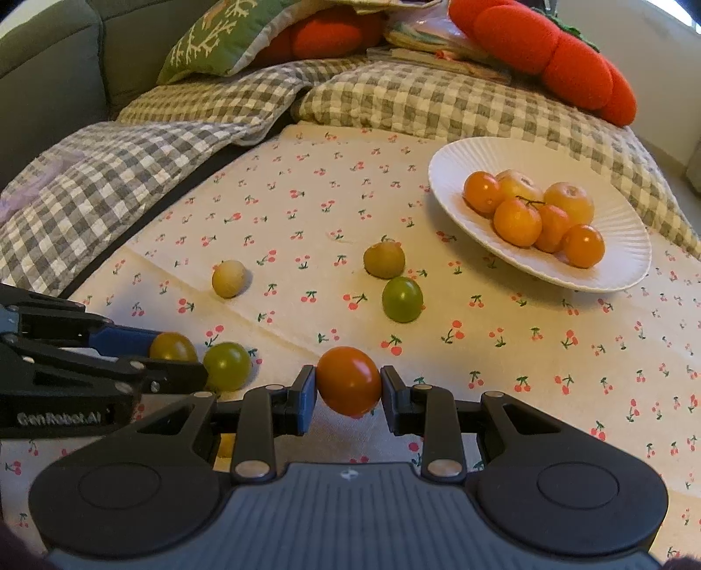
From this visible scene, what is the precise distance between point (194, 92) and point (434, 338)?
585mm

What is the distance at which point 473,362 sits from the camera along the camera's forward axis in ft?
0.617

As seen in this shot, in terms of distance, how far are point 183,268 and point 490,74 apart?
0.511 m

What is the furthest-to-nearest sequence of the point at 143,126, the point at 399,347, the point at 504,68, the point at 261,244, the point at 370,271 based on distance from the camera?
the point at 504,68 > the point at 143,126 > the point at 261,244 > the point at 370,271 > the point at 399,347

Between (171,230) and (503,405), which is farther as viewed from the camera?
(171,230)

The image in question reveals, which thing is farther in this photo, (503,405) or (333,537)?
(503,405)

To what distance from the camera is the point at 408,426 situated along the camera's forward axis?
9.9cm

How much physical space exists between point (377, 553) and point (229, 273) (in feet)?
0.702

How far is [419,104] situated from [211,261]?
0.310 meters

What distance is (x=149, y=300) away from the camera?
0.776ft

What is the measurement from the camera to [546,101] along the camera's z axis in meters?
0.337

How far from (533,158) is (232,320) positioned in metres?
0.328

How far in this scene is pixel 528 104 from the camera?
0.320 meters

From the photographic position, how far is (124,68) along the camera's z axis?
0.505 m

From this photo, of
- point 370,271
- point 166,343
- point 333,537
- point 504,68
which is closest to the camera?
point 333,537

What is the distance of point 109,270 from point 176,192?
0.395 feet

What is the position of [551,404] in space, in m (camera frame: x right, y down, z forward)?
(0.125, 0.065, 0.164)

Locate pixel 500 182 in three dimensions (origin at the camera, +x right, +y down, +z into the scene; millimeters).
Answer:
(126, -97, 237)

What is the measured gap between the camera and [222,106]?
40.2cm

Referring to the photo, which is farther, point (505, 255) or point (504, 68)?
point (504, 68)

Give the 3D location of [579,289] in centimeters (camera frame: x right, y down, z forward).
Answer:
(14.5, -0.6, 16.6)

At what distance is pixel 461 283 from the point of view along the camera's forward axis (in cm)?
22.8

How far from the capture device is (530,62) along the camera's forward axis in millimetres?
315
